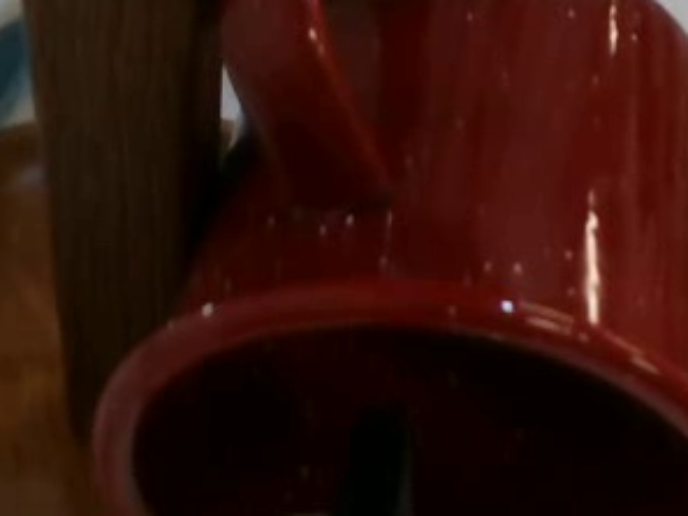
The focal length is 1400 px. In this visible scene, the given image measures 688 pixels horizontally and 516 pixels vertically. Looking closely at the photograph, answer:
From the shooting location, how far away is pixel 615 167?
7.85 inches

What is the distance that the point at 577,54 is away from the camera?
21.1cm

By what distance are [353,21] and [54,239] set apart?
0.216 ft

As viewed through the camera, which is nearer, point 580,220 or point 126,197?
point 580,220

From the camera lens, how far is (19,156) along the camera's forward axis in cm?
32.7

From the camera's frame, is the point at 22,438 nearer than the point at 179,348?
No

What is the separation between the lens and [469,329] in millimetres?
176

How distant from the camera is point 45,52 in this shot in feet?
0.623

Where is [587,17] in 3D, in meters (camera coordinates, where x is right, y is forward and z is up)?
(0.038, 0.218, 0.038)

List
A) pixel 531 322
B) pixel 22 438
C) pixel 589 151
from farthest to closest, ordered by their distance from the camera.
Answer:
pixel 22 438 → pixel 589 151 → pixel 531 322

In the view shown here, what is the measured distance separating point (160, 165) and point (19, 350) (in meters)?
0.114

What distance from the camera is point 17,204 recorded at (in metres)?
0.322

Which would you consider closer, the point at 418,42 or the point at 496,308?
the point at 496,308

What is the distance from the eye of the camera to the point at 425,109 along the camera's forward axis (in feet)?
0.650

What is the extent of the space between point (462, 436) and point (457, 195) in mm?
87

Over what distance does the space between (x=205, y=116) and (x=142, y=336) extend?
5.7 cm

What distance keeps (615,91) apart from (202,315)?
0.072 metres

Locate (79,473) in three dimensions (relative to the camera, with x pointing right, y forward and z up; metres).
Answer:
(-0.053, 0.292, -0.043)

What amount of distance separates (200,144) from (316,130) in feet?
0.095

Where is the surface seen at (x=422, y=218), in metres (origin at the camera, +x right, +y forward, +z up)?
(0.010, 0.186, 0.005)

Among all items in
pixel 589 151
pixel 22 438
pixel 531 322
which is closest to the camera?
pixel 531 322

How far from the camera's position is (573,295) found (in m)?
0.180

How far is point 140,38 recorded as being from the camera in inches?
7.22
